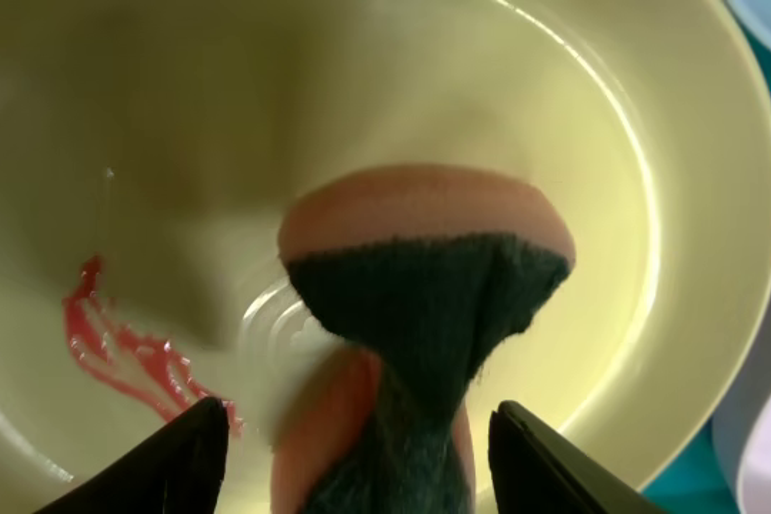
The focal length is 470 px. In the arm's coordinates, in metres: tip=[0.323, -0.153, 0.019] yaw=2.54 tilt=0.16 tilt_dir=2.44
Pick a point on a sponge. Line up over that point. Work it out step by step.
Sponge: at (426, 247)
Going straight down, the gripper lands at: (342, 355)
Gap right in the image ≈ 0.011 m
Gap up in the image ≈ 0.040 m
Image right, in the arm's axes = (cos(yaw), sin(yaw)) = (cos(2.54), sin(2.54)) = (-0.824, 0.566)
Image up, in the arm's axes = (-sin(yaw), cos(yaw)) = (-0.566, -0.824)
Move = gap right × image right + gap up × image up = 0.011 × (-0.824, 0.566) + 0.040 × (-0.566, -0.824) = (-0.032, -0.027) m
Target = tip + move = (0.323, -0.153) + (-0.032, -0.027) = (0.291, -0.180) m
Distance to move = √((-0.032)² + (-0.027)²) = 0.042 m
Already lined up (within 0.02 m)? 0.042 ≥ 0.02, so no
